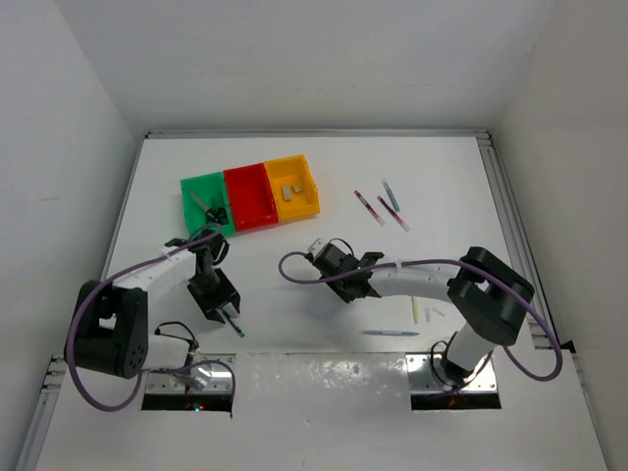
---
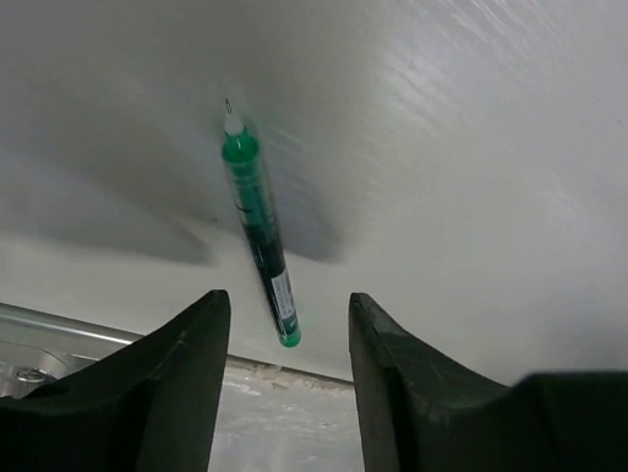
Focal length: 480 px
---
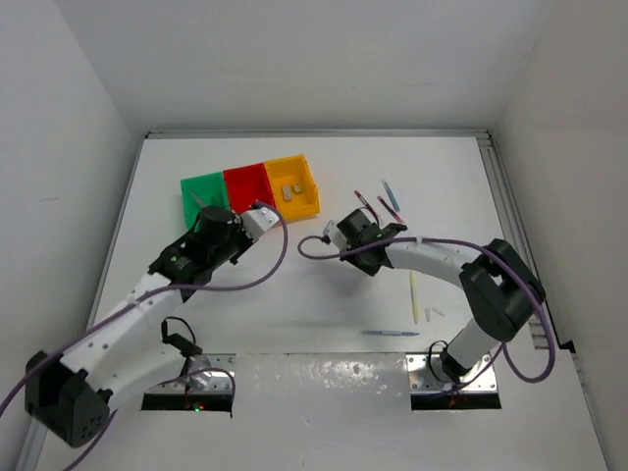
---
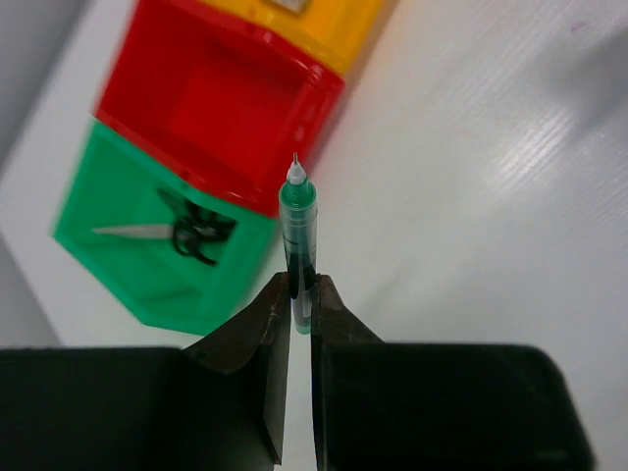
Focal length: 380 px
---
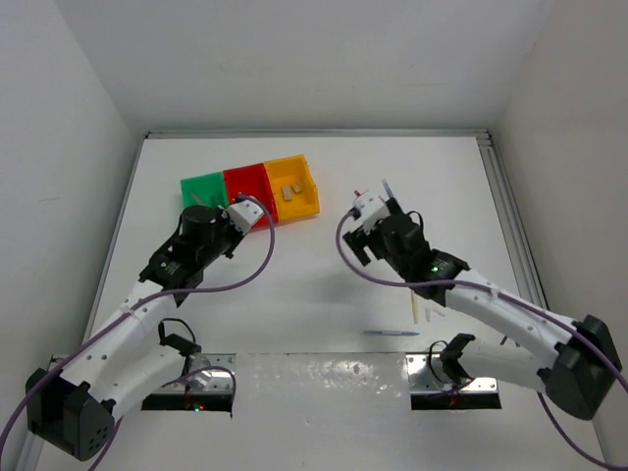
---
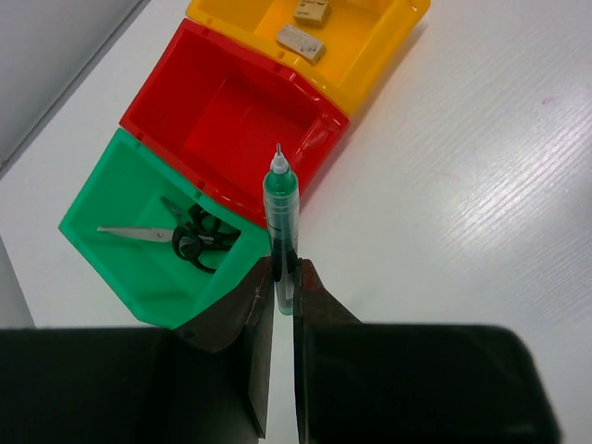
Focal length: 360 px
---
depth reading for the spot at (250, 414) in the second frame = 288 millimeters
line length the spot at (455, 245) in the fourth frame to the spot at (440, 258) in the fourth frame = 14 millimeters
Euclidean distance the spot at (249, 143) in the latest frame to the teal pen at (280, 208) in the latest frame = 276 millimeters
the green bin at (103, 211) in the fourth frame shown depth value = 374 millimeters
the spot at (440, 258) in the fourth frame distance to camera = 282 millimeters
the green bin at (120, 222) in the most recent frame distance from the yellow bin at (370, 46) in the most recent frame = 310 millimeters
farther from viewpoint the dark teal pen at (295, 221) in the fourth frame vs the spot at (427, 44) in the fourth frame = The spot at (427, 44) in the fourth frame
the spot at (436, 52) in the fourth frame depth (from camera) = 281 millimeters
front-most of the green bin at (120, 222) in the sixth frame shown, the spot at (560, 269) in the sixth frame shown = The spot at (560, 269) in the sixth frame shown
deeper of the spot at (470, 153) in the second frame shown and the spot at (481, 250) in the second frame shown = The spot at (481, 250) in the second frame shown
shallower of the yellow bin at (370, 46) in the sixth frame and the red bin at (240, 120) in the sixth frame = The yellow bin
